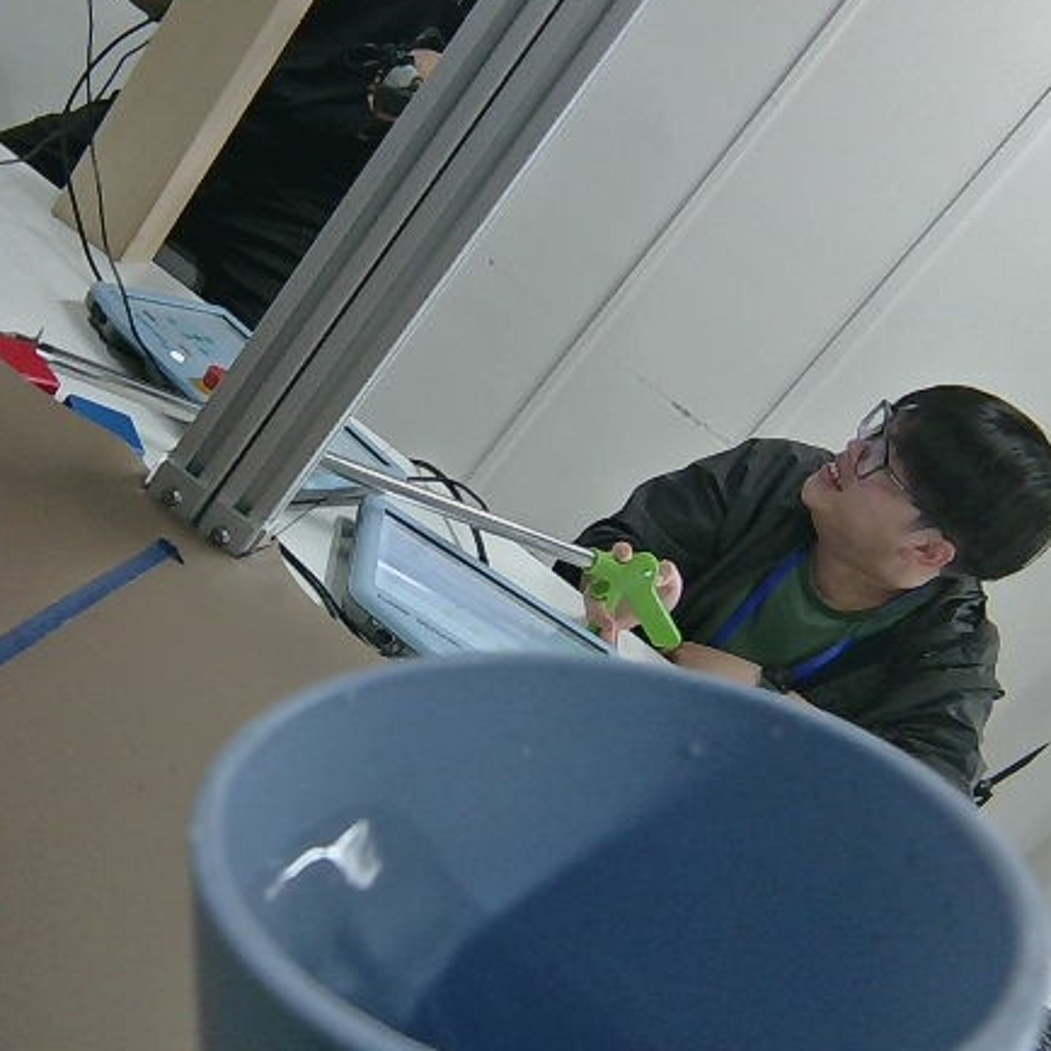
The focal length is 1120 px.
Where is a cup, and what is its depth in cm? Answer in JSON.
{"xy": [633, 945], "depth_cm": 17.4}
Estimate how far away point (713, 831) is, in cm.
16.8
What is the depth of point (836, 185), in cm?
230.2
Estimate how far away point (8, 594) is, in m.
0.452
